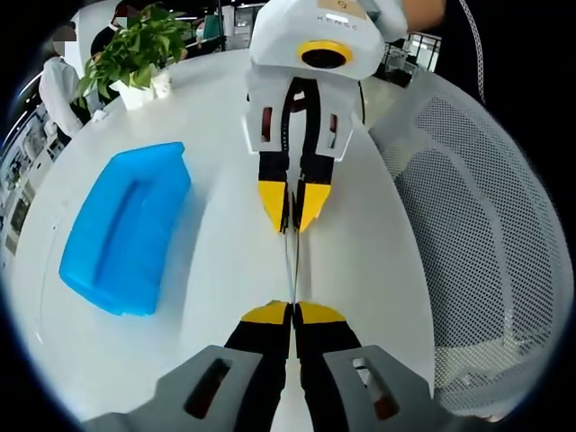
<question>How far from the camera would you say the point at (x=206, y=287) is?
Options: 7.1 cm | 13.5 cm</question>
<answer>13.5 cm</answer>
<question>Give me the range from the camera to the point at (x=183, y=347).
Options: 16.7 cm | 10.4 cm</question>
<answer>10.4 cm</answer>
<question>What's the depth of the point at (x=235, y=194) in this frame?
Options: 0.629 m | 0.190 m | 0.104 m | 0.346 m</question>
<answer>0.190 m</answer>
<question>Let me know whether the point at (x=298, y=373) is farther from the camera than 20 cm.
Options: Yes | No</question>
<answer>No</answer>
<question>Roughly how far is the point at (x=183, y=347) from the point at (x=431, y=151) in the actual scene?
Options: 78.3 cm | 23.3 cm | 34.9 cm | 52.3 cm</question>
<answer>34.9 cm</answer>
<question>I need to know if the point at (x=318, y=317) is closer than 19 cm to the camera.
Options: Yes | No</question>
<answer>Yes</answer>
